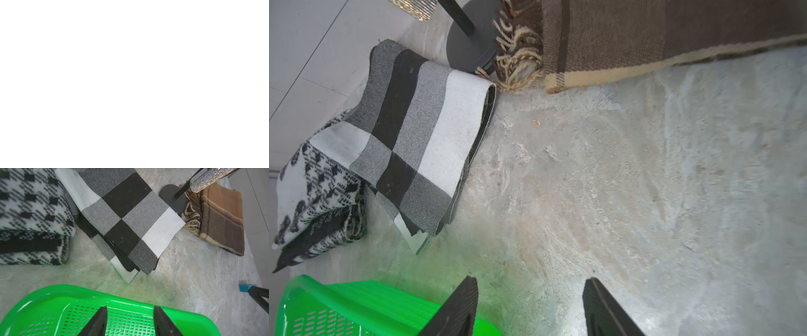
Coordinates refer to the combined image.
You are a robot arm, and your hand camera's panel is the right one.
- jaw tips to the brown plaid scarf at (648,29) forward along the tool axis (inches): 5.8
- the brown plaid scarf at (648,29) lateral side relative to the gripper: right
